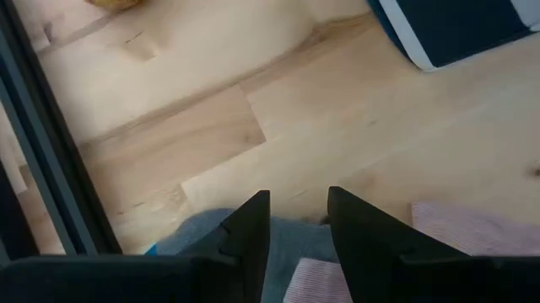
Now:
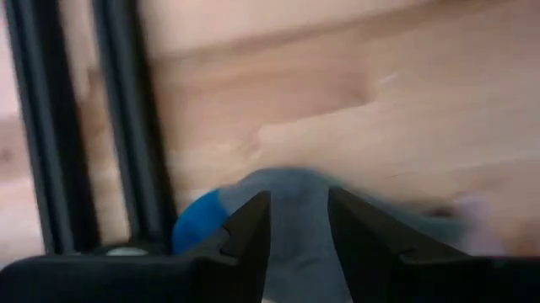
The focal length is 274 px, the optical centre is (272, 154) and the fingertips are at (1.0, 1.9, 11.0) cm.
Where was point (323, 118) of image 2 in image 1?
[229, 162]
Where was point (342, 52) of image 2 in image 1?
[230, 107]
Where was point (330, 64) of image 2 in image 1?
[223, 118]
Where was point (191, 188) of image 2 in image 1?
[137, 248]
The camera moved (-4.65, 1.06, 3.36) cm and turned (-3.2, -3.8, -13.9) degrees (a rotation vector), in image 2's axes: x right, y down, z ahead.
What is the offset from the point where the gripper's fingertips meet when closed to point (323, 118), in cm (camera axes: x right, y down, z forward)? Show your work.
In image 1: (229, 162)
Lens distortion: small
Without the rotation = (229, 162) rotated by (3.2, 3.8, 13.9) degrees = (248, 139)
Parallax in x = 248 - 323 = -75 px
Pixels from centre = 248 - 272 = -24 px
Depth = (focal length * move right - pixels from centre * move ahead) / parallax = (274 * (-4.65) - (-24) * 3.36) / (-75) = (-1274.1 - (-80.64)) / (-75) = -1193.46 / (-75) = 15.9 cm
Right of the camera = (x - centre x) * depth / focal length = (323 - 272) * 15.9 / 274 = 3.0 cm
Down from the camera = (y - centre y) * depth / focal length = (118 - 154) * 15.9 / 274 = -2.1 cm
Offset = (right, down, depth) - fingertips = (3.0, -2.1, 15.9) - (1.0, 1.9, 11.0) = (2.0, -4.0, 4.9) cm
Between the fingers? no
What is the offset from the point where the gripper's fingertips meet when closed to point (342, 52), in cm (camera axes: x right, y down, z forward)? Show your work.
In image 1: (230, 107)
Lens distortion: small
Without the rotation = (230, 107) rotated by (3.2, 3.8, 13.9) degrees = (262, 85)
Parallax in x = 262 - 342 = -80 px
Pixels from centre = 262 - 272 = -10 px
Depth = (focal length * move right - pixels from centre * move ahead) / parallax = (274 * (-4.65) - (-10) * 3.36) / (-80) = (-1274.1 - (-33.6)) / (-80) = -1240.5 / (-80) = 15.5 cm
Right of the camera = (x - centre x) * depth / focal length = (342 - 272) * 15.5 / 274 = 4.0 cm
Down from the camera = (y - centre y) * depth / focal length = (52 - 154) * 15.5 / 274 = -5.8 cm
Offset = (right, down, depth) - fingertips = (4.0, -5.8, 15.5) - (1.0, 1.9, 11.0) = (3.0, -7.7, 4.5) cm
Between the fingers? no
